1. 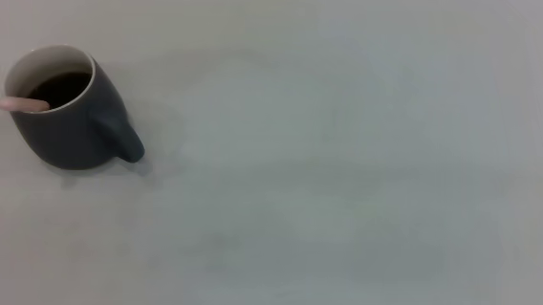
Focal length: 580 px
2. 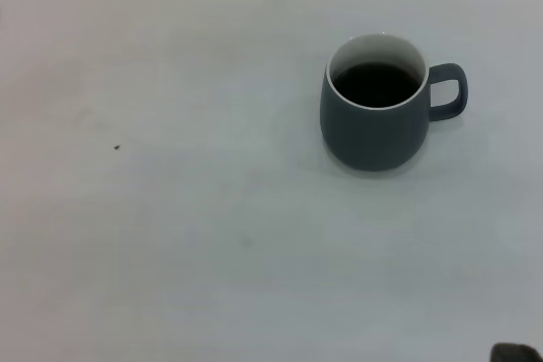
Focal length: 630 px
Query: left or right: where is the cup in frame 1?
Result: left
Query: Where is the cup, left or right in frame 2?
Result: right
